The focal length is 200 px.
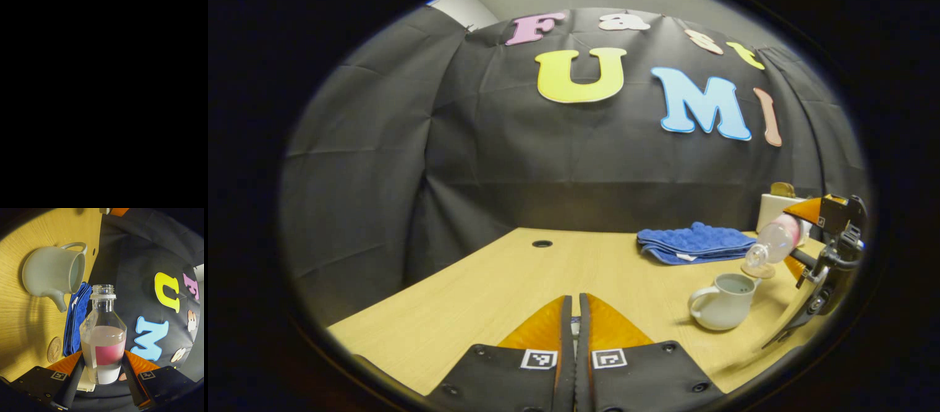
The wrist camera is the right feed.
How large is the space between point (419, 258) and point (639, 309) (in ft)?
2.796

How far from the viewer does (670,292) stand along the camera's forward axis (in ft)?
0.893

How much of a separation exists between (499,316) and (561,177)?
49.6 cm

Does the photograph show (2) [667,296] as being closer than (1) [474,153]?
Yes

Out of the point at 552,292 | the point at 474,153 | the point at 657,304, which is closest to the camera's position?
the point at 657,304

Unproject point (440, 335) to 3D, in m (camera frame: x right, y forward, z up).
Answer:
(-0.157, 0.143, -0.172)

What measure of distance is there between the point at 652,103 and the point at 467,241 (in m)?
0.899

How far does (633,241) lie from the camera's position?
55.5 cm

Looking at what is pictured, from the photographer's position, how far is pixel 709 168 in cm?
54.3

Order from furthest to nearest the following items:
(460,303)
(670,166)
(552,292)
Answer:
1. (670,166)
2. (552,292)
3. (460,303)

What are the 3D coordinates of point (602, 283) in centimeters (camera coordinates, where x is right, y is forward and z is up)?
(5.0, 32.4, -15.6)

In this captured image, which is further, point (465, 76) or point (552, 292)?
point (465, 76)

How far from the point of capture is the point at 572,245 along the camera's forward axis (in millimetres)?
543

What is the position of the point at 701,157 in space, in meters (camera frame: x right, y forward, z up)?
(0.422, 0.544, 0.182)

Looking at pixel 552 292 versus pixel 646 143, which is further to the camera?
pixel 646 143

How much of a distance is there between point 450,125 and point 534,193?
0.475 m

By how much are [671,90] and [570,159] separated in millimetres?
470

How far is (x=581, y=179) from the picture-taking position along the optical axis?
615mm

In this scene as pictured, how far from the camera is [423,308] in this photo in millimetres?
185

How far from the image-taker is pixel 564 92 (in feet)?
1.861

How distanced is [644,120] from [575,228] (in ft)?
1.545

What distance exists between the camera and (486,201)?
0.676 m

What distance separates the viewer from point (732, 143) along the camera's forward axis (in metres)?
0.509
